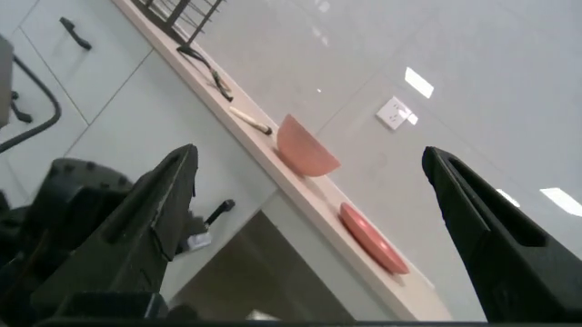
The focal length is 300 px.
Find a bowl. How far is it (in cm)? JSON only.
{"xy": [304, 154], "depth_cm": 53.5}
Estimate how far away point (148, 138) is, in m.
0.573
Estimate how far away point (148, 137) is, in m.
0.573
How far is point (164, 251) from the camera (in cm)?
8.9
